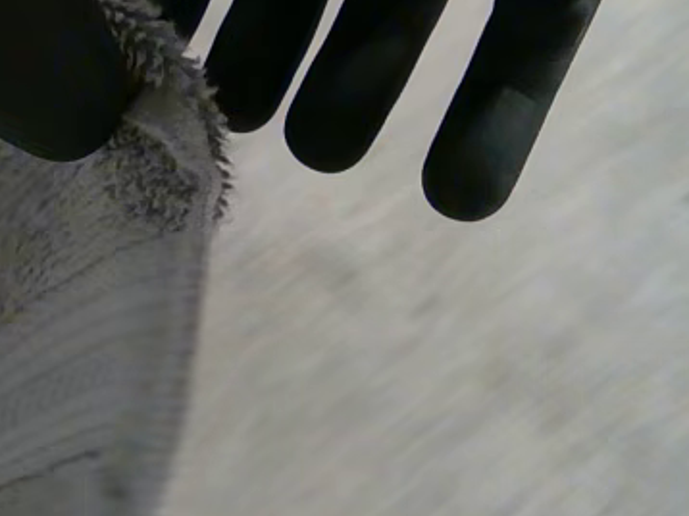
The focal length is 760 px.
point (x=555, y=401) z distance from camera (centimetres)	33.6
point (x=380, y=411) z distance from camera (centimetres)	32.4
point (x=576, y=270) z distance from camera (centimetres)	34.6
